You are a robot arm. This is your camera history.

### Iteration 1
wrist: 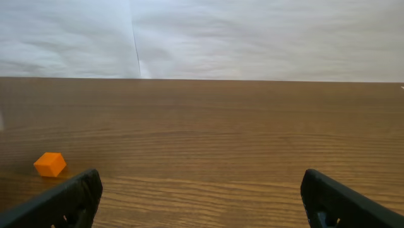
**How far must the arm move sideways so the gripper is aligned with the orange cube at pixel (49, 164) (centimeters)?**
left: 23.3


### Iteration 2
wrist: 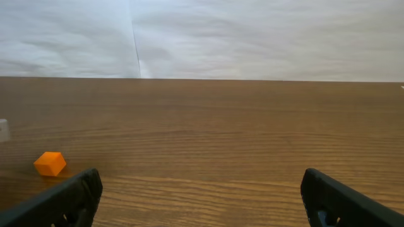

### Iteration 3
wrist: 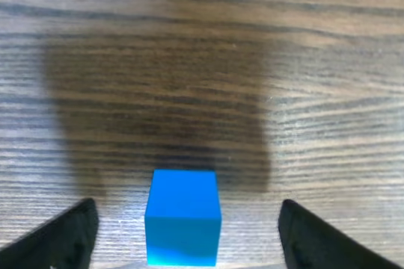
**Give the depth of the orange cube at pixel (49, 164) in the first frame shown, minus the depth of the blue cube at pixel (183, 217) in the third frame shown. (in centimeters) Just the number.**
23.3

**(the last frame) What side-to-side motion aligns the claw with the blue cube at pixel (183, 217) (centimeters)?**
left: 0.2

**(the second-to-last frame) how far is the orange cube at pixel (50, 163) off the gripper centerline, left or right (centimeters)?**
left: 23.4

